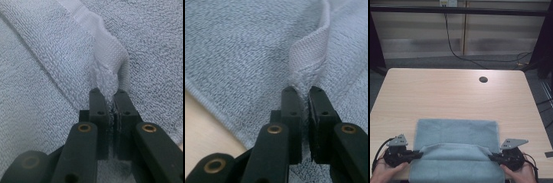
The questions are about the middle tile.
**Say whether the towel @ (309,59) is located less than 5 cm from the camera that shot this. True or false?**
false

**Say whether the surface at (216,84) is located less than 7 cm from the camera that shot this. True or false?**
false

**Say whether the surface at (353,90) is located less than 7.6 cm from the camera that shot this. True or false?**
false

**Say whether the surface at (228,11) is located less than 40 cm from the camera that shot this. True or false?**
true

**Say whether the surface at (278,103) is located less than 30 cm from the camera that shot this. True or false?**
true

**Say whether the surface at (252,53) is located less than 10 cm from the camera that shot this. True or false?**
false

